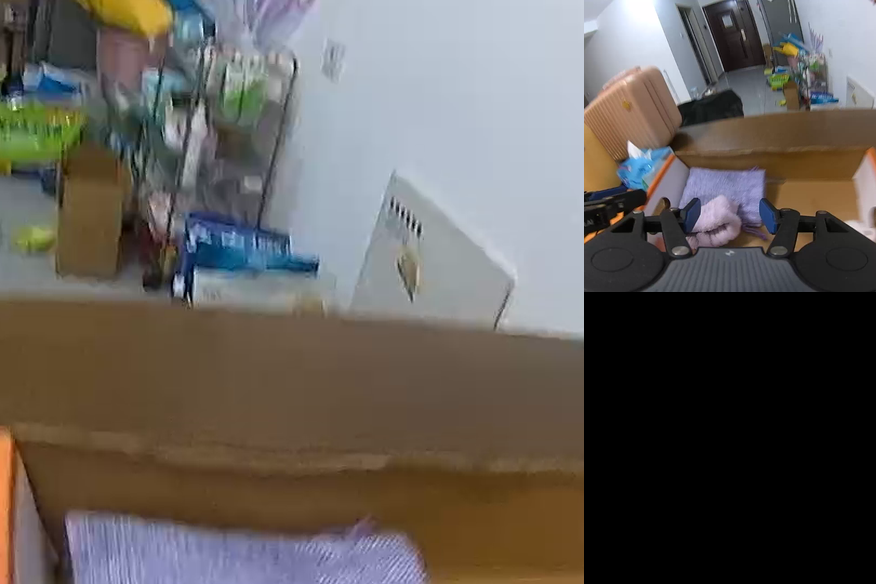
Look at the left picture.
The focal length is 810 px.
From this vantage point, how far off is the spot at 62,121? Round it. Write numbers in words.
ninety-nine inches
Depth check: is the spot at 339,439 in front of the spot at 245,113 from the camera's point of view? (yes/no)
yes
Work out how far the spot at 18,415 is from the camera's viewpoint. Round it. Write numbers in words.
fifteen inches
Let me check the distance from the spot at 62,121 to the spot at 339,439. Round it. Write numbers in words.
ninety-one inches
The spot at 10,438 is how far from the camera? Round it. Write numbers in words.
ten inches
